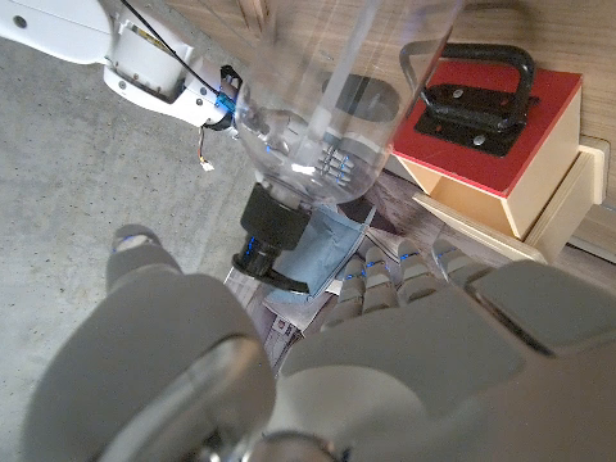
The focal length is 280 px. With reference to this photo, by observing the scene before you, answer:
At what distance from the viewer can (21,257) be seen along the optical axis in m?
0.724

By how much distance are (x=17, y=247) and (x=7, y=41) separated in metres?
0.401

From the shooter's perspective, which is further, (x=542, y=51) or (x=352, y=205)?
(x=352, y=205)

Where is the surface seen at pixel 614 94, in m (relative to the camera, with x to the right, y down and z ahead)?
(0.210, -0.086, 0.186)

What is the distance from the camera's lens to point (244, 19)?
47.9 cm

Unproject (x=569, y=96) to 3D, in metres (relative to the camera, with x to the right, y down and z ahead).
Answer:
(0.180, -0.085, 0.189)

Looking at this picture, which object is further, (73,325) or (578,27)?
(73,325)

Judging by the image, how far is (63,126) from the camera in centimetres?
67.1

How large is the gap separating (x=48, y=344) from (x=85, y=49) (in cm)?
88.6

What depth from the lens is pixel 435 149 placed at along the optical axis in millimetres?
246

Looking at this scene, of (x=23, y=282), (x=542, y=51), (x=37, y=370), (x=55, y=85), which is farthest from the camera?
(x=37, y=370)

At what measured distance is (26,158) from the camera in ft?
2.150

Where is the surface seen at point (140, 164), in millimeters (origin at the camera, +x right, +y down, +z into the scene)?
(-446, -160, 802)

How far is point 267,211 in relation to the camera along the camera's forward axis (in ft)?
0.415

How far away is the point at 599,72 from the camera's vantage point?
17.8 cm

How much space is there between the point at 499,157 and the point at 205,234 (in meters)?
0.967

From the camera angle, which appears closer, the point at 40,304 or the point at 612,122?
the point at 612,122

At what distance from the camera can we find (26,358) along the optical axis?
831mm

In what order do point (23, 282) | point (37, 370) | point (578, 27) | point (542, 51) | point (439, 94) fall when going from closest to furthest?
1. point (578, 27)
2. point (542, 51)
3. point (439, 94)
4. point (23, 282)
5. point (37, 370)

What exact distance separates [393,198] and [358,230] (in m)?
0.125

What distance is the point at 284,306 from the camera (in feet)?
3.040

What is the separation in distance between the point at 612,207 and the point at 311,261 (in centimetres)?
64.1

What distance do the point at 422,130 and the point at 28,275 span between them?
37.57 inches
